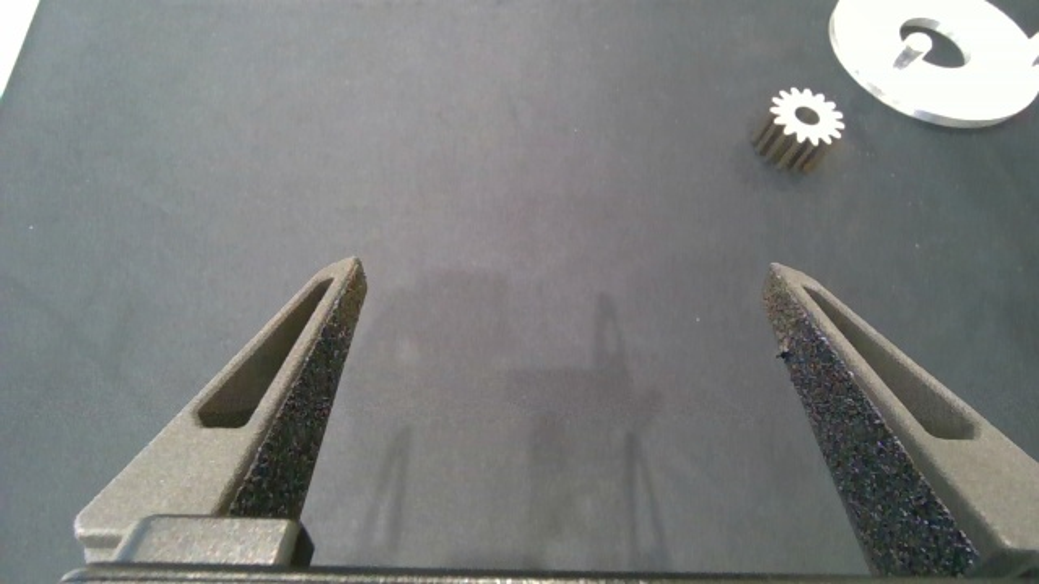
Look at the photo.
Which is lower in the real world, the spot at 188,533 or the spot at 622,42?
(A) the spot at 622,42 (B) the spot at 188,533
(A) the spot at 622,42
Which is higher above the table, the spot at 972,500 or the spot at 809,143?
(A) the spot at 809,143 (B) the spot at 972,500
(B) the spot at 972,500
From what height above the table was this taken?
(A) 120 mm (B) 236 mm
(B) 236 mm
